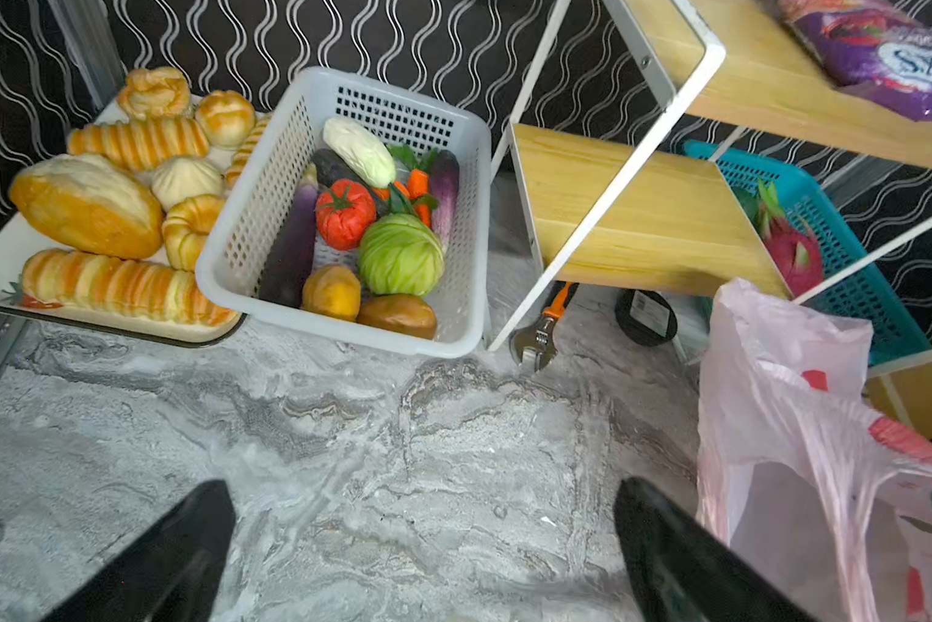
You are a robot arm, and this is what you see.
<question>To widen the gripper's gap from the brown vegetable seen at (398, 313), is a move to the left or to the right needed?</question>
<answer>Right.</answer>
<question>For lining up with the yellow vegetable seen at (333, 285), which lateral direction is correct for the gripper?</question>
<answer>Left.</answer>
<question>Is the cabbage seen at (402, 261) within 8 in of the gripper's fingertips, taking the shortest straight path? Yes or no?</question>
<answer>No.</answer>
